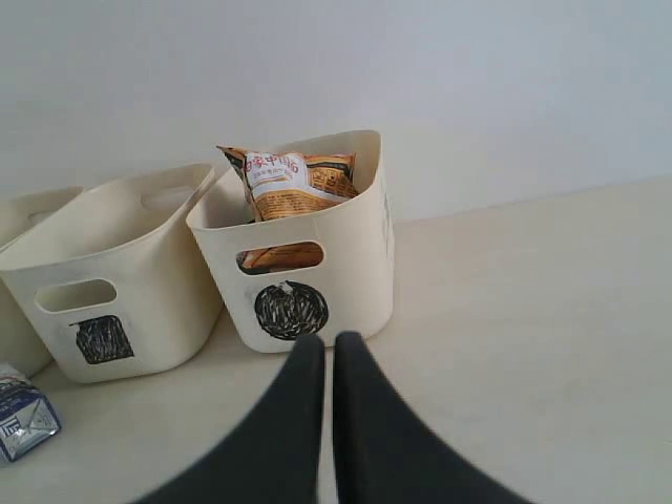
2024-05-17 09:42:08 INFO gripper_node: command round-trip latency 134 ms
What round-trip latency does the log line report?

134 ms

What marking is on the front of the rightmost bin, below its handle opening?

It has a roughly round patch of black scribble.

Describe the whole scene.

Cream bins with cut-out handles stand in a row on a pale surface in front of a plain light wall. The rightmost bin holds a shiny orange-brown packet, and a small blue package sits at the lower left. Two dark gripper fingers reach in from the bottom of the view.

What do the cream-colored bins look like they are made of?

They look like they are made of smooth plastic.

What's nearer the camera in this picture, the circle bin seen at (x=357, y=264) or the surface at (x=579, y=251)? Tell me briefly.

The circle bin seen at (x=357, y=264).

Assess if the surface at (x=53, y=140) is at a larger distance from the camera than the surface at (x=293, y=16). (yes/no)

Yes.

